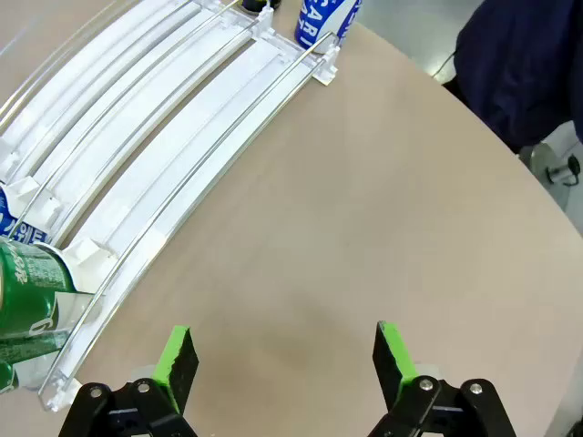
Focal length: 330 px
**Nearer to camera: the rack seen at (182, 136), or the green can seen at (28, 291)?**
green can

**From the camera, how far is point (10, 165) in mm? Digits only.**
224

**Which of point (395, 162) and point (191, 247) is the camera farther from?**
point (395, 162)

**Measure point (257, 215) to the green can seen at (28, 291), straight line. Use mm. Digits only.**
177

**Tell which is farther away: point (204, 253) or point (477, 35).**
point (477, 35)

